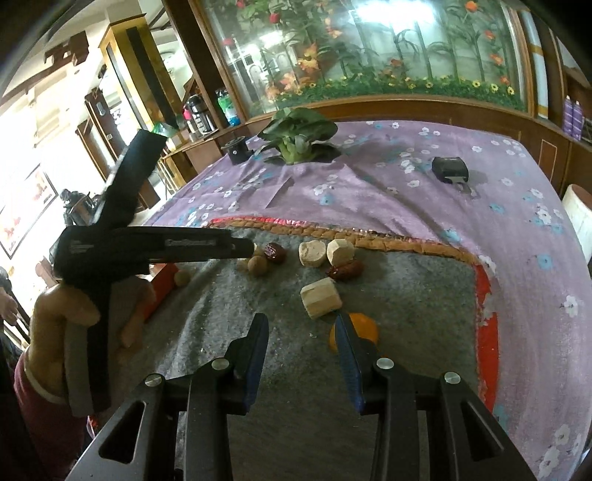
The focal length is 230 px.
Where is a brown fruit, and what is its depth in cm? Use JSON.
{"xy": [276, 254], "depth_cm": 23.3}
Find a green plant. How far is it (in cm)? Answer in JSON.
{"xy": [296, 132], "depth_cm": 36.3}
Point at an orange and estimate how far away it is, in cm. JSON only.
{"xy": [365, 324], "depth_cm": 14.4}
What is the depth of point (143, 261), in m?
0.112
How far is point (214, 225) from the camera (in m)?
0.339
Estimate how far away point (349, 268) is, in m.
0.195
